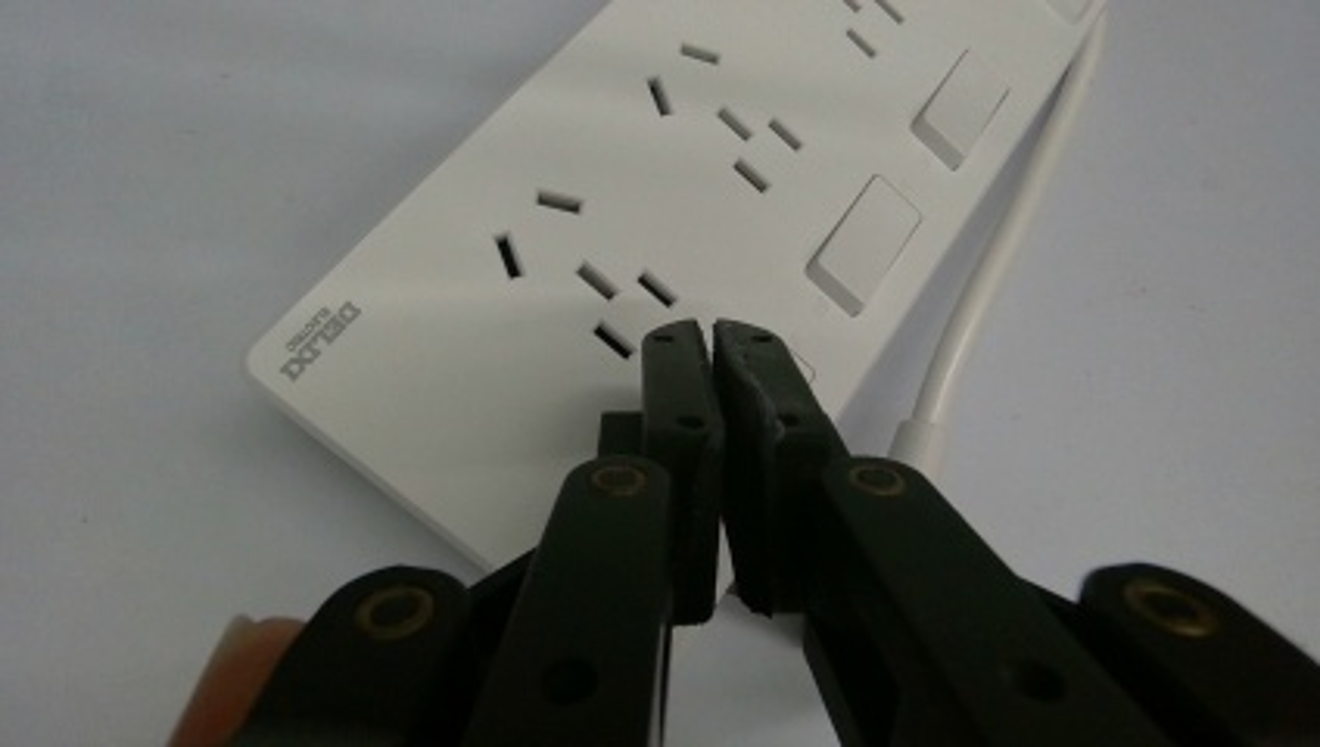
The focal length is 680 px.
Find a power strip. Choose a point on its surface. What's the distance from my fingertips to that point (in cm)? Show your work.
Where the fingertips would meet: at (720, 385), depth ≈ 11.2 cm
Power strip: at (736, 166), depth ≈ 13.1 cm
Ahead = object depth − fingertip depth = 13.1 − 11.2 = 1.9 cm
Right of the fingertips ≈ 0.5 cm
Down from the fingertips ≈ -4.2 cm
Distance = √(ahead² + right² + down²) = √(1.9² + 0.5² + (-4.2)²) = 4.6 cm
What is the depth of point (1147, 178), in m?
0.198
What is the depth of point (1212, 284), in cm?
19.8
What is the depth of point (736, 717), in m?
0.138
